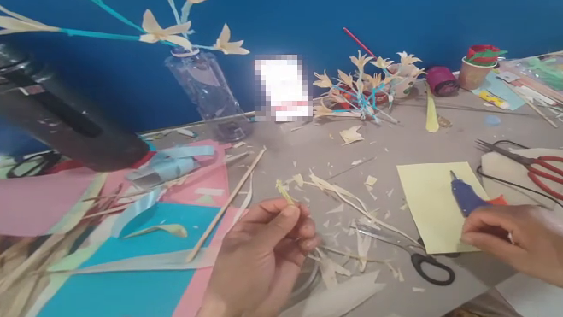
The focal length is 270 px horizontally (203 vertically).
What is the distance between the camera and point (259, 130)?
1.789 ft

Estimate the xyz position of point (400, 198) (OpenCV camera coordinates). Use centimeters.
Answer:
(17.6, 8.2, 39.5)

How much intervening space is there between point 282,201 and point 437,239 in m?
0.211

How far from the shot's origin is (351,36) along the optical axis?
428mm

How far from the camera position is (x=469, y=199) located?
0.358 meters

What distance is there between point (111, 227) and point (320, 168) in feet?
0.899

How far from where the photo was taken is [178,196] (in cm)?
47.0

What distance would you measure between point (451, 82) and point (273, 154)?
0.427m

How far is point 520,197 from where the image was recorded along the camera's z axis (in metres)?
0.335

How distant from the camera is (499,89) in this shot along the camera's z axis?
0.511 m

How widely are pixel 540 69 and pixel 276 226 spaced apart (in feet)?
2.685

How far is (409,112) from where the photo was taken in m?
0.514

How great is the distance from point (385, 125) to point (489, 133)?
8.18 inches

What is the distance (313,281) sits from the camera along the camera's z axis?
0.353m

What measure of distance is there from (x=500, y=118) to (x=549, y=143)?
4.27 inches

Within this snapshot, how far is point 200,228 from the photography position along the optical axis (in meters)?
0.427

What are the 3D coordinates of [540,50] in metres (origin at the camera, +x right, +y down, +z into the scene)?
(0.752, -0.415, 0.563)

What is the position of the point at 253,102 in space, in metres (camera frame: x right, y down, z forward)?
(-0.046, -0.128, 0.480)
